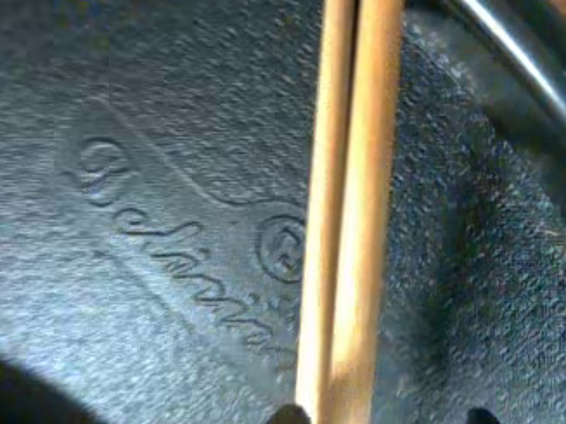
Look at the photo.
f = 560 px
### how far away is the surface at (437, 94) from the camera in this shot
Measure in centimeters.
Around 9.4 centimeters.

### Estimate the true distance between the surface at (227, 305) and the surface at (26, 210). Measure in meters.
They're about 0.051 meters apart.

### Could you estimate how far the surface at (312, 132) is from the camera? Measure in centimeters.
Roughly 10.5 centimeters.

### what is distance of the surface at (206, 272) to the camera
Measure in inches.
Roughly 4.8 inches from the viewpoint.

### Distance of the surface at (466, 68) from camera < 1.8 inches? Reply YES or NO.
NO.

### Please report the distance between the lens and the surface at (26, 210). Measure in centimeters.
Looks like 13.6 centimeters.

